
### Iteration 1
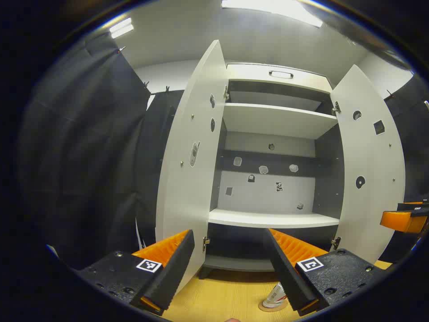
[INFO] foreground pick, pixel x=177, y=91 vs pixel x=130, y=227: pixel x=130, y=227
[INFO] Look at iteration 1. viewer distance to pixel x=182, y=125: 0.21 metres

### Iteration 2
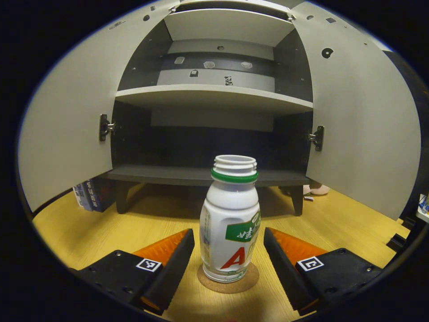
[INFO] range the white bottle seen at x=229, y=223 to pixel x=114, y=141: 0.32 metres
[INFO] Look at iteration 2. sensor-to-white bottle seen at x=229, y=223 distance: 0.10 metres
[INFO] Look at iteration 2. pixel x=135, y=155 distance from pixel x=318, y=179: 0.49 metres
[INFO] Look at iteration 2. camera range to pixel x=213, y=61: 0.47 metres
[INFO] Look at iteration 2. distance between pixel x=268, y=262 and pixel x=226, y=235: 0.18 metres
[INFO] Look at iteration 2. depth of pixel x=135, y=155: 0.39 metres
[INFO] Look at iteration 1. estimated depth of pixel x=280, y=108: 0.46 metres
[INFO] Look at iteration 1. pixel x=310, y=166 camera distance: 0.63 metres
